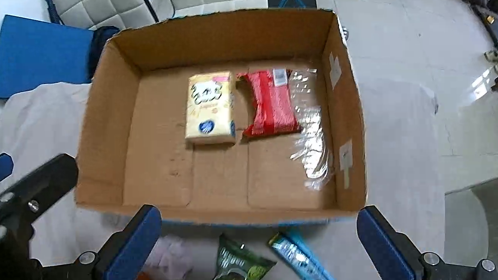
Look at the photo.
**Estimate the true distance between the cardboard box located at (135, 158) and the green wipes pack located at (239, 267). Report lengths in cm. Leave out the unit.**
20.7

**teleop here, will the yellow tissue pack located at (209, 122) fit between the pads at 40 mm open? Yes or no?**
No.

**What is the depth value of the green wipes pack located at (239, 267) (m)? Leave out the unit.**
0.261

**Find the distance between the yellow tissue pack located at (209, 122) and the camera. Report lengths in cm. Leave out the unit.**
27.8

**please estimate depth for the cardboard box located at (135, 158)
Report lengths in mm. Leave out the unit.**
308

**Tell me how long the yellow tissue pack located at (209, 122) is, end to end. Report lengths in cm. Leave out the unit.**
8.8

